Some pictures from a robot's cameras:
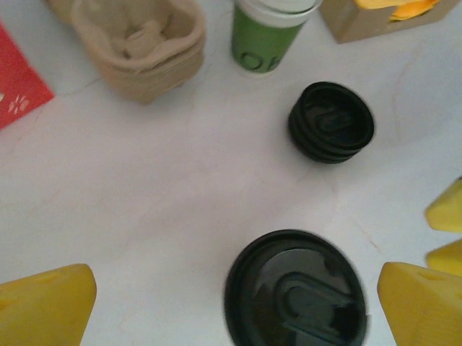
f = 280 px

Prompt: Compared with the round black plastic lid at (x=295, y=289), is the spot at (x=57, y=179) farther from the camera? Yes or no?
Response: Yes

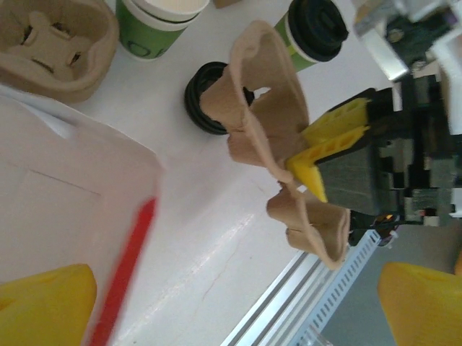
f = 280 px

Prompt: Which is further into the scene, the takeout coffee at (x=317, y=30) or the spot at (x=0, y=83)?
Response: takeout coffee at (x=317, y=30)

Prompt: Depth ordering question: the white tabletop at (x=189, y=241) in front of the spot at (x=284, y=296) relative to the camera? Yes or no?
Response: Yes

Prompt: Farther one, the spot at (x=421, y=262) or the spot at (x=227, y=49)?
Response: spot at (x=421, y=262)

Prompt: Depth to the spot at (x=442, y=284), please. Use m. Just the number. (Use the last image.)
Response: 0.074

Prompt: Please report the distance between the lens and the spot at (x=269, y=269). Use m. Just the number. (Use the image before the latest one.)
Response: 0.165

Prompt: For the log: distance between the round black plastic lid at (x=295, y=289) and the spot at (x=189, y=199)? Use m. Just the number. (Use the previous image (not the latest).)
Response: 0.163

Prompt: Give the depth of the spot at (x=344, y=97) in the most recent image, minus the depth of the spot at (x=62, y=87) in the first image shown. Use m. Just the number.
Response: 0.224

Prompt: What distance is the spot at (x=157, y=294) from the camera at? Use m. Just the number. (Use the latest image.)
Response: 0.340

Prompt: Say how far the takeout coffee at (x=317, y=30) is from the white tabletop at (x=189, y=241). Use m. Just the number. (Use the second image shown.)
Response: 0.308

